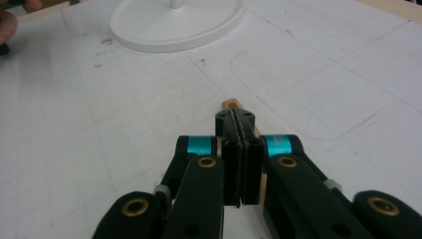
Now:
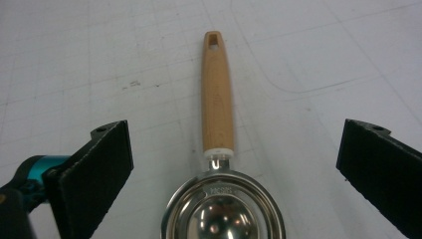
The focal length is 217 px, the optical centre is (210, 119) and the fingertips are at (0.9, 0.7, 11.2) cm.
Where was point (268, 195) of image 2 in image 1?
out of view
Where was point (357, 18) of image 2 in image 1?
[349, 55]
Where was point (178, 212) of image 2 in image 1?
out of view
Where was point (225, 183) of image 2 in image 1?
out of view
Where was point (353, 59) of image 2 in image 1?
[367, 92]
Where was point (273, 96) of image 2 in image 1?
[314, 148]
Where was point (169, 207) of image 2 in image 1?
out of view
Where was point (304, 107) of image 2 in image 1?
[349, 152]
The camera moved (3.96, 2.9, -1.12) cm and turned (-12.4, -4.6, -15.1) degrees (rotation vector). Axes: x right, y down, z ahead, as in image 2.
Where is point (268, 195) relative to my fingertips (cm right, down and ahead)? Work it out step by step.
In image 1: out of view, so can't triangulate
Depth by eye ≈ 13.4 cm
Right of the camera = (x - centre x) × depth / focal length = (268 - 210) × 13.4 / 217 = 3.6 cm
Down from the camera = (y - centre y) × depth / focal length = (195 - 119) × 13.4 / 217 = 4.7 cm
Offset = (right, down, depth) - fingertips = (3.6, 4.7, 13.4) - (0.9, 0.7, 11.2) = (2.7, 4.0, 2.2) cm
Is that point where the fingertips would close? no
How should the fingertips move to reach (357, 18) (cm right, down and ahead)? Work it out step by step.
In image 1: (349, 55)
Lens distortion: small
Without the rotation = (349, 55) rotated by (12.4, 4.6, 15.1) degrees = (407, 43)
Shift in x = 407 - 357 = 50 px
Pixels from centre = 407 - 210 = 197 px
Depth = (focal length × move right - pixels from centre × move ahead) / shift = (217 × 3.96 - 197 × (-1.12)) / 50 = (859.32 - (-220.64)) / 50 = 1079.96 / 50 = 21.6 cm
Right of the camera ≈ 14.8 cm
Down from the camera ≈ -10.1 cm
Offset = (right, down, depth) - fingertips = (14.8, -10.1, 21.6) - (0.9, 0.7, 11.2) = (13.9, -10.8, 10.4) cm
Is that point where the fingertips would close? no
